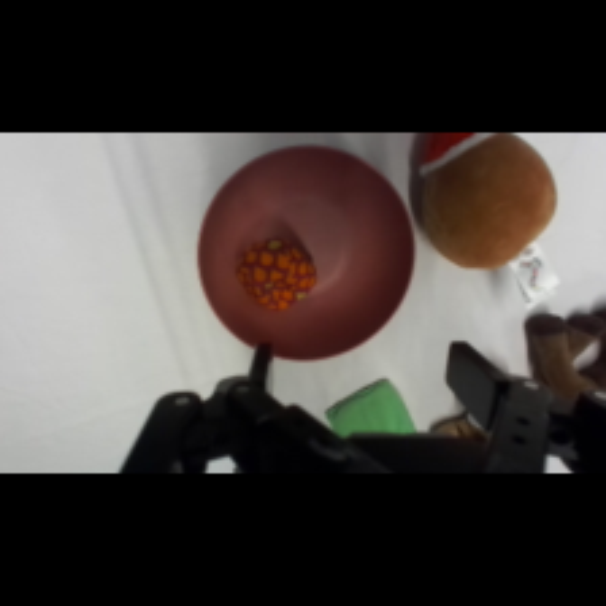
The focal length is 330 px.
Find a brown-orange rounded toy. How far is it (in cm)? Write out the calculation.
Position in the image: (280, 274)
Edge pixels: (252, 248), (302, 297)
Apparent span = √((302 − 252)² + (297 − 248)²) = 70 px
Actual span ≈ 6.5 cm
Distance = focal length × actual span / apparent span = 330 × 6.5 / 70 = 30.6 cm
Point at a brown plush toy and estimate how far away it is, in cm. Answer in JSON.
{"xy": [488, 198], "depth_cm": 23.6}
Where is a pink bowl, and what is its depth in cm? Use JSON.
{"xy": [355, 225], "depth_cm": 30.6}
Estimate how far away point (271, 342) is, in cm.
30.1
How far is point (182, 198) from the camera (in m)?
0.303
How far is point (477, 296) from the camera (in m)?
0.338
